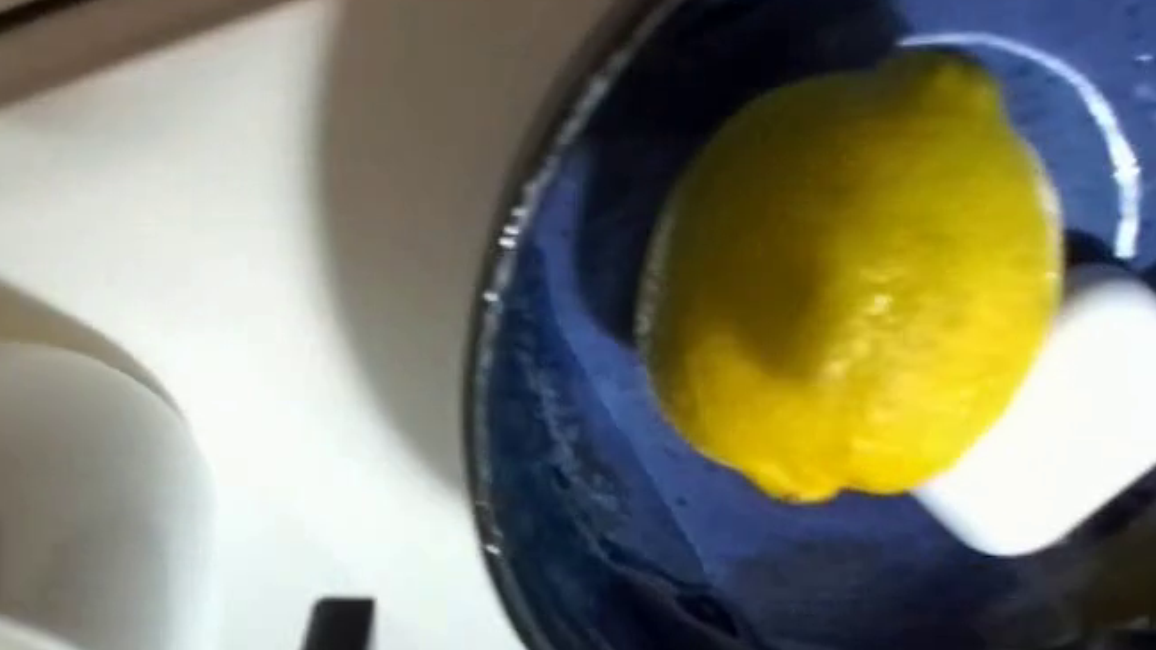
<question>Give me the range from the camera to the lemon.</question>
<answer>20.4 cm.</answer>
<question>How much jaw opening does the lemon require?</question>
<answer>7.1 cm.</answer>
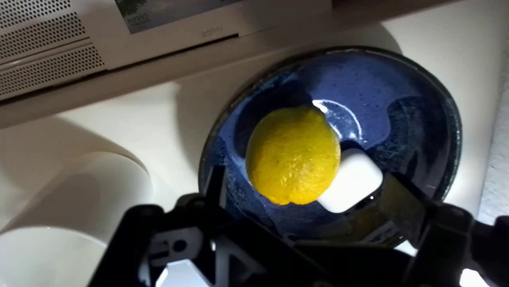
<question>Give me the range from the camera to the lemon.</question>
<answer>19.6 cm.</answer>
